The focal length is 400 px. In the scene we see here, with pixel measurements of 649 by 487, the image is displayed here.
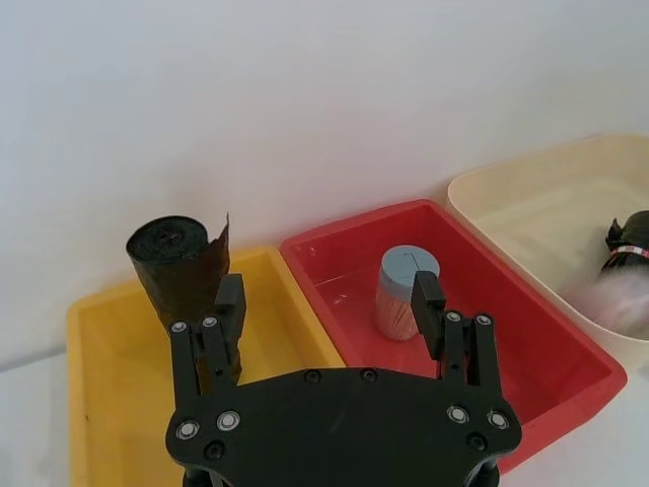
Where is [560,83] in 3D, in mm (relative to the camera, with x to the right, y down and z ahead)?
(267, -187, 449)

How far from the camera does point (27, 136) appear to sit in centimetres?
26.2

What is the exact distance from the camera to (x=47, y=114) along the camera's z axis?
0.259m

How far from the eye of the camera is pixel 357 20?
0.307m

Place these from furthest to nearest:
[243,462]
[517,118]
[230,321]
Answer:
[517,118] > [230,321] > [243,462]

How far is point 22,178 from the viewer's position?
276mm

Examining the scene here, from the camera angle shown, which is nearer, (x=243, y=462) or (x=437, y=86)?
(x=243, y=462)

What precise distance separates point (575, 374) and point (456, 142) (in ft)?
0.832

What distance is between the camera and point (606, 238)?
1.623ft

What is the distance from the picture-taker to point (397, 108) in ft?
1.227

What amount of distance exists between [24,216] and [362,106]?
0.283 metres

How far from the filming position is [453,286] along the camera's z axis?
1.392 feet

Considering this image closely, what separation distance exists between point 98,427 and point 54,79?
23.3cm

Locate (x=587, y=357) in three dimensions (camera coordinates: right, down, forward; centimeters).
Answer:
(19.9, 8.3, 30.0)

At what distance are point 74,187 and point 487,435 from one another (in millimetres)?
314

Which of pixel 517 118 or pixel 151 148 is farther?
pixel 517 118

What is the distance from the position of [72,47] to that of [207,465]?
0.265 meters

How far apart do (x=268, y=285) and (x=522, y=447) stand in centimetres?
24.7

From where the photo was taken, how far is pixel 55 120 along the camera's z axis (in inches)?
10.37

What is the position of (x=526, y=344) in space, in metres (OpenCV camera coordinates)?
(0.177, 0.085, 0.350)

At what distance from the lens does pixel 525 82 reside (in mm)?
425

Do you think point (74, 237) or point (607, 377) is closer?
point (607, 377)

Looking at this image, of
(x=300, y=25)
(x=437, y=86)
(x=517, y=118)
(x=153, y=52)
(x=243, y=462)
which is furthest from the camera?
(x=517, y=118)
